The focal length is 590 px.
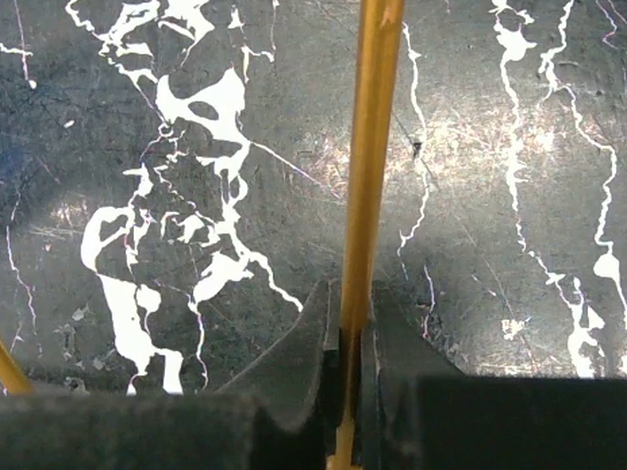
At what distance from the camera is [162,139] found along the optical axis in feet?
0.596

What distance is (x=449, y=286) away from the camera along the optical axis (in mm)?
167

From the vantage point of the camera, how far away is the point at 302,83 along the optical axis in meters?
0.174

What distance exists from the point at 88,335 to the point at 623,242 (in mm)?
161

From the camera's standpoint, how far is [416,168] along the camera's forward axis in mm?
169

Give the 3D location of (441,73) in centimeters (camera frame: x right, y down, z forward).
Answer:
(3.7, -4.7, 16.7)

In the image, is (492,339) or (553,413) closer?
(553,413)

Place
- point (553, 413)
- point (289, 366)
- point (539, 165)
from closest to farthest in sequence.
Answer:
point (553, 413), point (289, 366), point (539, 165)

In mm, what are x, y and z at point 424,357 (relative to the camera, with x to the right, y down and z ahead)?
(18, 20, 93)

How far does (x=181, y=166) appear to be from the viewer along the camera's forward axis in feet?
0.593

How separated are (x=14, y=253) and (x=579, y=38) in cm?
18.2

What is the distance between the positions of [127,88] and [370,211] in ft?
0.409

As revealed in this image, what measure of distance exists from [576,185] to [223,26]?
0.114m

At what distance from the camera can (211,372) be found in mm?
179

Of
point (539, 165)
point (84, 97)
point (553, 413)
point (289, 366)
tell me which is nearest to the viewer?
point (553, 413)

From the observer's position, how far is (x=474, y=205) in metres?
0.166

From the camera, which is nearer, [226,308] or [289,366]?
[289,366]

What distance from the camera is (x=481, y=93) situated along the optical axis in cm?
16.5

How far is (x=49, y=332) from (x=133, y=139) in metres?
0.065

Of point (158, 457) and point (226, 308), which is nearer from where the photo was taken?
point (158, 457)

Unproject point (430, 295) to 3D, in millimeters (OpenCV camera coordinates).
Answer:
(34, 17, 168)

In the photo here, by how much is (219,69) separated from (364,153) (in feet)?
0.374

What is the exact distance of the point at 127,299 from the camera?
7.23 inches
